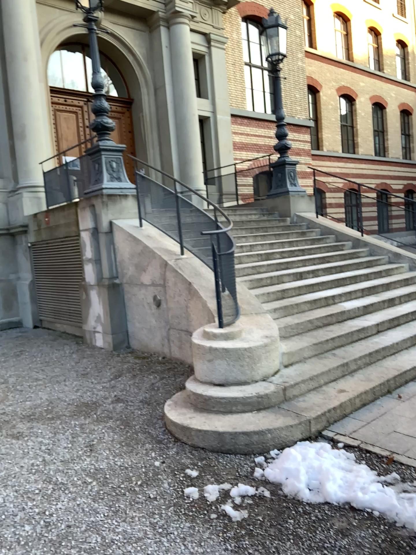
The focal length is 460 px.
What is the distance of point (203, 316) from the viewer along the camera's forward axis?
4.93 meters

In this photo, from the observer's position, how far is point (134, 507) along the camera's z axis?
279 cm

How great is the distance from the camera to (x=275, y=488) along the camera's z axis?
2.89 meters

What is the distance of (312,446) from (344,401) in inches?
29.0

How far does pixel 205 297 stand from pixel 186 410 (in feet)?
4.65

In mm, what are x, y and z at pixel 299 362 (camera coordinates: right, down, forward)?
(869, 856, 4367)

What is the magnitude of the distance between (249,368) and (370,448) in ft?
3.82

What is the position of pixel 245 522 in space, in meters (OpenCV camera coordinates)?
(0.21, 1.41, 2.60)

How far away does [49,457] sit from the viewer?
3436 millimetres

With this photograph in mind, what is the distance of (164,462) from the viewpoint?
330 cm

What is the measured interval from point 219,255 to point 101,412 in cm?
178

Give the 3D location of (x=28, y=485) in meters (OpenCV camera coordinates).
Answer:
(-1.19, 1.43, 3.08)

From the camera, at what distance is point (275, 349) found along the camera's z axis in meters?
4.30

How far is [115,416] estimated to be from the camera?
4.12 meters

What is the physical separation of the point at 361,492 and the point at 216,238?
235 cm

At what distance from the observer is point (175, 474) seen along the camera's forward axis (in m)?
3.12

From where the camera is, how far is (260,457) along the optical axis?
326 cm
